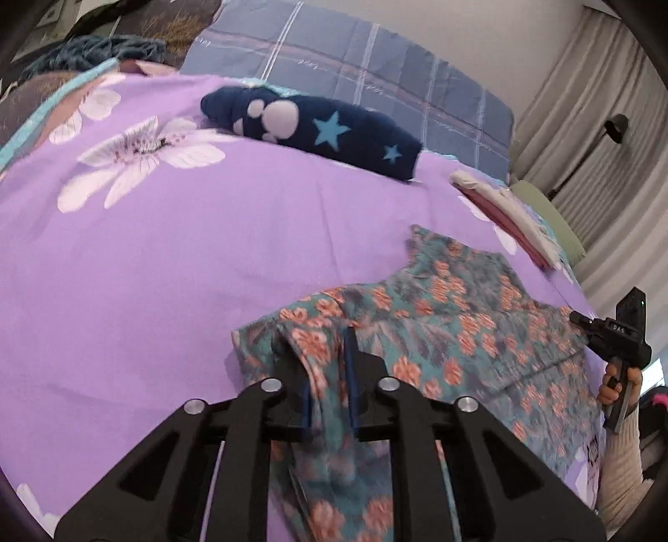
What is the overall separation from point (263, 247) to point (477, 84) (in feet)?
4.38

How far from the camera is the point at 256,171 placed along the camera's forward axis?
0.23 meters

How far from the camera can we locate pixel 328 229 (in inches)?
8.21

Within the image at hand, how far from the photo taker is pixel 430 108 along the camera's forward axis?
82.6 cm

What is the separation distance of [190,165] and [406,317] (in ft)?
0.77

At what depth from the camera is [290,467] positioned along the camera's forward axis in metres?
0.08

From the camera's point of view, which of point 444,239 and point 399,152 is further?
point 399,152

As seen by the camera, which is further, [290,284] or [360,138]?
[360,138]

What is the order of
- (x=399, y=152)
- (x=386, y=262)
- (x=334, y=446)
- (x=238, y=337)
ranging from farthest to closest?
(x=399, y=152)
(x=386, y=262)
(x=238, y=337)
(x=334, y=446)

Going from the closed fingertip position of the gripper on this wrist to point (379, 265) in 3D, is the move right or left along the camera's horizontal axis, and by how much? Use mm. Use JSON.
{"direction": "right", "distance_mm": 38}

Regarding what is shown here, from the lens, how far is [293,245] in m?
0.18

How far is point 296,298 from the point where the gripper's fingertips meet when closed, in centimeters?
3.7

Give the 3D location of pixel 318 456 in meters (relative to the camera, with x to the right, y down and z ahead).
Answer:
(-0.005, 0.072, 0.081)

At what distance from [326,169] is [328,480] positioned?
0.958ft

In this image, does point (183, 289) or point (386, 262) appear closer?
point (183, 289)

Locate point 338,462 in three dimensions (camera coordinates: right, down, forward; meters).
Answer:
(0.003, 0.077, 0.082)

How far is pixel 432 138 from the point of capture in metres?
0.86

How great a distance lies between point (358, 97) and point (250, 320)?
2.771 ft

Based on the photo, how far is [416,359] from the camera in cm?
13.5

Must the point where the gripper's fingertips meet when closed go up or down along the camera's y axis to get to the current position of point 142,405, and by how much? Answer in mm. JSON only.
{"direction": "down", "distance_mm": 28}

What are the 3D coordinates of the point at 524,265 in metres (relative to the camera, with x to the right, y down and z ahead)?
(0.317, -0.009, 0.335)

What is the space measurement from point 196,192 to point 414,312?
0.640 ft

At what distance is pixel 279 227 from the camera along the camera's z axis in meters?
0.19

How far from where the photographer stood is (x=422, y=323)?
0.15m

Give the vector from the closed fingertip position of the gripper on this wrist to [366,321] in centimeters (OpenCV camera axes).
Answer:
(2.1, -0.5, 1.8)

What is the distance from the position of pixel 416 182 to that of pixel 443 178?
182mm

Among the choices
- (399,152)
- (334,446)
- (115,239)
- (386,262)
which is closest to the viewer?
(334,446)
